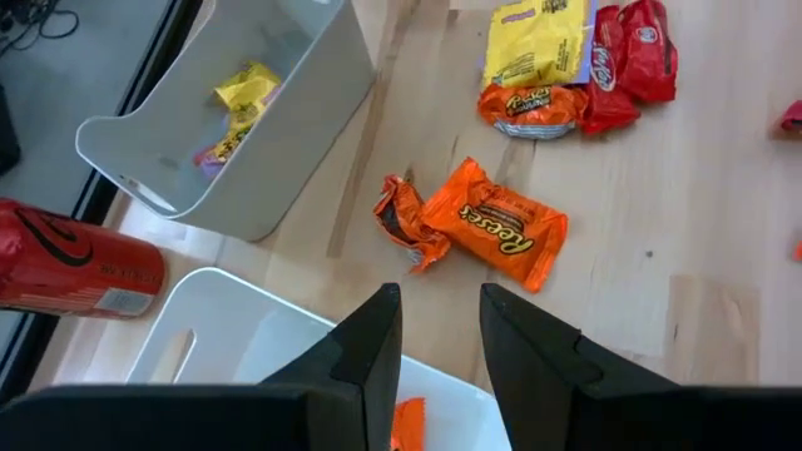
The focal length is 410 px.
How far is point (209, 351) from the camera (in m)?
0.26
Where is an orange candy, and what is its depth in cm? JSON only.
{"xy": [407, 421], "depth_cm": 22.1}
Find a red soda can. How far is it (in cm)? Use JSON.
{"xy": [69, 266], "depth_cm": 25.1}
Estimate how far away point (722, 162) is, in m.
0.24
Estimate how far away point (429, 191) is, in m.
0.29
